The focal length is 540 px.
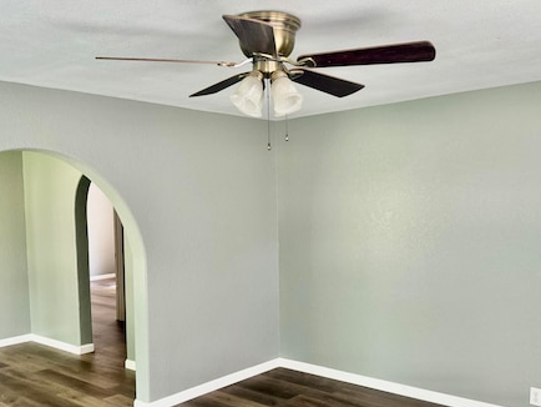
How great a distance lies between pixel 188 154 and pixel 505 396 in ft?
9.95

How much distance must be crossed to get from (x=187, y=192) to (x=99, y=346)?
2.65 metres

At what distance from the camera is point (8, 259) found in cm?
614

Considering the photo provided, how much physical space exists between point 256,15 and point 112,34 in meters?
0.72

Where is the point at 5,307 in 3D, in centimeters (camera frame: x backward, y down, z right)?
(-608, 117, -295)

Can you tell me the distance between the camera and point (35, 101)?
3.52 m

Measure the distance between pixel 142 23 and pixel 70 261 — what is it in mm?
4031

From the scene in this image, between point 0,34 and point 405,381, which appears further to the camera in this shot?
point 405,381

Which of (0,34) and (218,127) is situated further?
(218,127)

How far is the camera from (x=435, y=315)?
4.13m

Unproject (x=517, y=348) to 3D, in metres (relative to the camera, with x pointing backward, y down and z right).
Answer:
(-3.72, 1.03, 1.76)

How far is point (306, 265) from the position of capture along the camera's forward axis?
4.95 m

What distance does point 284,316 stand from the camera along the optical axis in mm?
5141

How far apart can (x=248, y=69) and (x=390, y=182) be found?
1.78 metres

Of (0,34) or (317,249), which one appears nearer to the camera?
(0,34)

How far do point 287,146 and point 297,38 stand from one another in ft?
8.23

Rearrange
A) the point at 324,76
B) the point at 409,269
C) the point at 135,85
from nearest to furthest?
the point at 324,76, the point at 135,85, the point at 409,269

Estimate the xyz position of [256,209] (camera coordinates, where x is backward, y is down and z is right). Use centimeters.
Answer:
(-498, 6, -13)

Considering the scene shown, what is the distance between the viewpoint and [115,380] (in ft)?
16.0

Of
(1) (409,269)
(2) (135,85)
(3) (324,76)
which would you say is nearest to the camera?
(3) (324,76)

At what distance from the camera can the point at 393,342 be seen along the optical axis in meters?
4.36

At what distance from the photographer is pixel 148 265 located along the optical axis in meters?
4.10

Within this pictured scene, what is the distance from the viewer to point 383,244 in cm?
442
